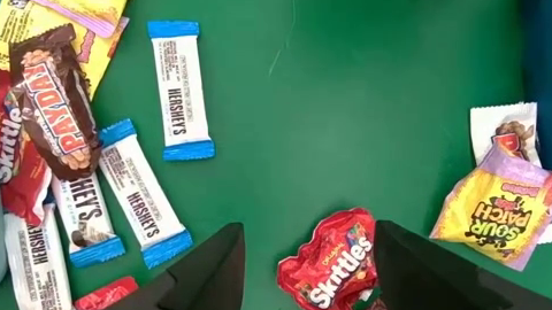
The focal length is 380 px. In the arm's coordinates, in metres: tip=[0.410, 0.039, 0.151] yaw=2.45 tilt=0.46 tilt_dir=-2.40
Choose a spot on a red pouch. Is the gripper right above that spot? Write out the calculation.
Red pouch: at (327, 274)
Going straight down, the gripper lands at: (271, 230)
Gap right in the picture: about 0.036 m
Gap up in the picture: about -0.028 m
Picture right, in the arm's axes = (cos(yaw), sin(yaw)) = (cos(2.45), sin(2.45)) = (-0.770, 0.638)
Picture up, in the arm's axes = (-sin(yaw), cos(yaw)) = (-0.638, -0.770)
Move = gap right * picture right + gap up * picture up = 0.036 * (-0.770, 0.638) + (-0.028) * (-0.638, -0.770) = (-0.010, 0.045) m
Target = tip + move = (0.410, 0.039) + (-0.010, 0.045) = (0.400, 0.084) m
Length of the move = sqrt((-0.010)^2 + 0.045^2) = 0.046 m
Lined up (within 0.02 m)? 0.046 >= 0.02, so no
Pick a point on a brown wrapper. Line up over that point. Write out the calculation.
Brown wrapper: at (48, 83)
Going straight down, the gripper lands at: (271, 230)
Gap right in the picture: about -0.133 m
Gap up in the picture: about 0.086 m
Picture right, in the arm's axes = (cos(yaw), sin(yaw)) = (cos(2.45), sin(2.45)) = (-0.770, 0.638)
Picture up, in the arm's axes = (-sin(yaw), cos(yaw)) = (-0.638, -0.770)
Move = gap right * picture right + gap up * picture up = -0.133 * (-0.770, 0.638) + 0.086 * (-0.638, -0.770) = (0.048, -0.151) m
Target = tip + move = (0.410, 0.039) + (0.048, -0.151) = (0.458, -0.112) m
Length of the move = sqrt(0.048^2 + (-0.151)^2) = 0.158 m
Already lined up (within 0.02 m)? 0.158 >= 0.02, so no
